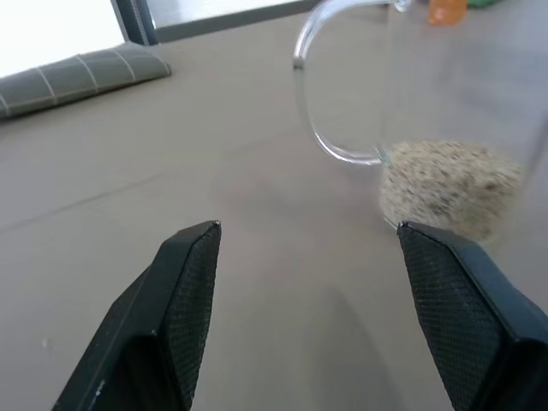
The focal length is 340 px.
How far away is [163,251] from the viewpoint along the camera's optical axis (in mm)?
75

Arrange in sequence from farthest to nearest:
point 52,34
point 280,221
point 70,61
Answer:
point 52,34 > point 70,61 > point 280,221

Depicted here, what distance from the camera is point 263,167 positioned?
197mm

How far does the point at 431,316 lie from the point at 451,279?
0.013 meters

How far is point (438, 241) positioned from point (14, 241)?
0.193m

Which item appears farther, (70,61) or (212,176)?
(70,61)

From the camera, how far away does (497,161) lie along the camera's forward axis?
137mm

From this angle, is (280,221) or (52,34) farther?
(52,34)

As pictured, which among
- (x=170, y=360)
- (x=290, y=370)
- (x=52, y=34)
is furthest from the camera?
(x=52, y=34)

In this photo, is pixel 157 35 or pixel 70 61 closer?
pixel 70 61

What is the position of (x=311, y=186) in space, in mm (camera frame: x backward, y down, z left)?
(-174, -11, -19)

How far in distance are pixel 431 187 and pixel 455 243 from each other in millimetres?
70

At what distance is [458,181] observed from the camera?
0.134 metres

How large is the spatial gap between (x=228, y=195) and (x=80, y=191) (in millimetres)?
95

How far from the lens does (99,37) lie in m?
0.637

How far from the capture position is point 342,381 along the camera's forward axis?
3.65 inches

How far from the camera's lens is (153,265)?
0.071 meters

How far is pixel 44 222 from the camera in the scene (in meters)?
0.180

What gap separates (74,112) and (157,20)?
46.3 centimetres

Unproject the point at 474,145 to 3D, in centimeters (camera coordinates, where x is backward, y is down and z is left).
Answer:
(-14.9, -2.7, -9.0)

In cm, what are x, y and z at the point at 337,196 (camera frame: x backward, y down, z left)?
(-16.4, -0.5, -3.1)

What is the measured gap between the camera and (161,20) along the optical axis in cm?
67.8

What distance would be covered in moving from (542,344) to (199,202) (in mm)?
149
